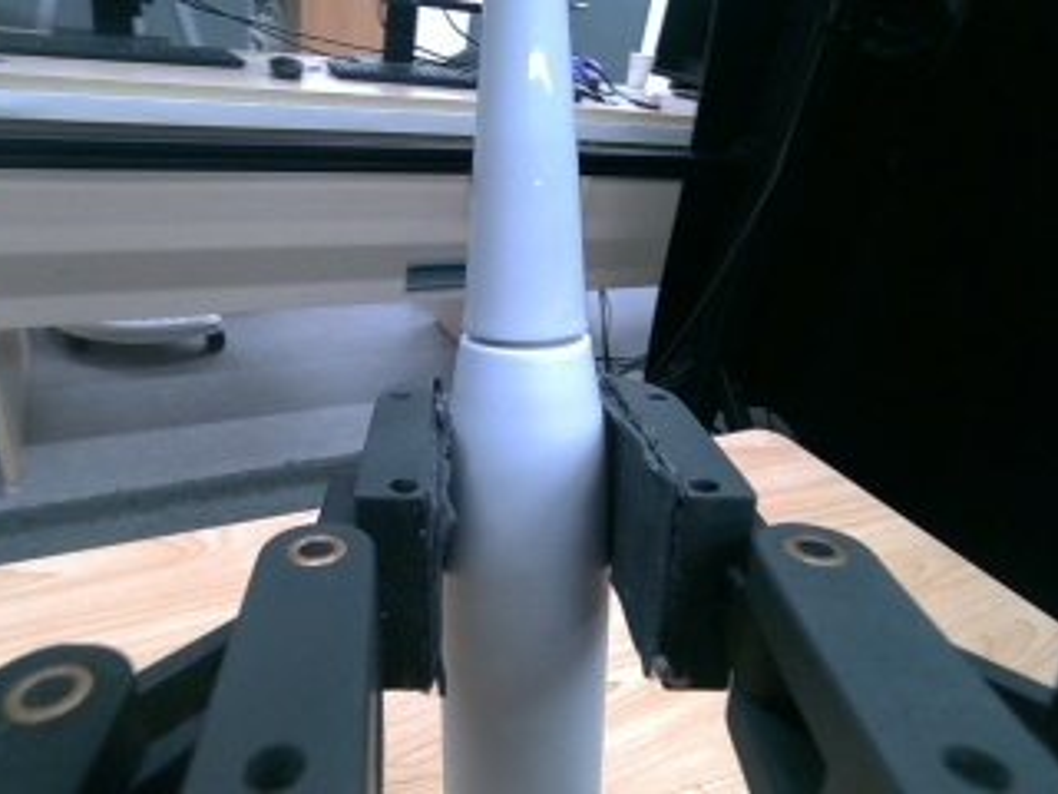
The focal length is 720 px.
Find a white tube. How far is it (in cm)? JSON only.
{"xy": [527, 567], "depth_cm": 9.2}
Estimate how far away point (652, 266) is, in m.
1.733
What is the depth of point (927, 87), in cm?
104.9
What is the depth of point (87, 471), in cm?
134.3
